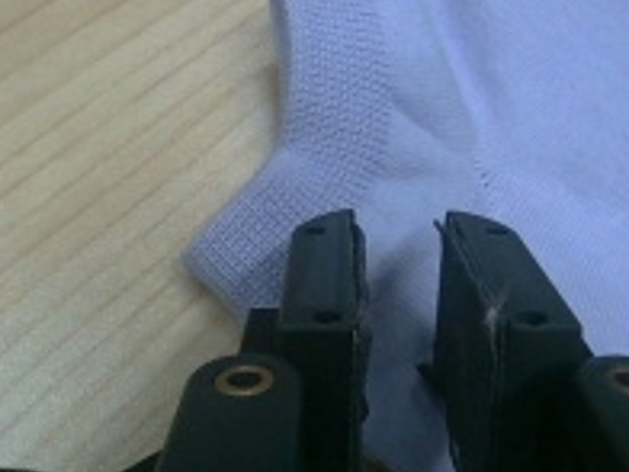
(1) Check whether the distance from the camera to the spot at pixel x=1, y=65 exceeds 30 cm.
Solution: No.
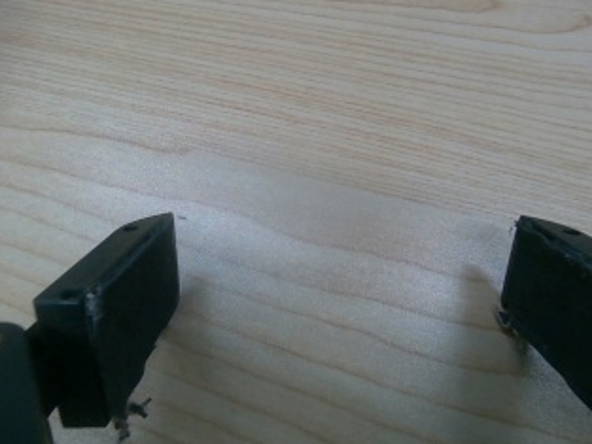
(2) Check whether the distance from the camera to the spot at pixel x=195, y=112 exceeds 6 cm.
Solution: Yes.
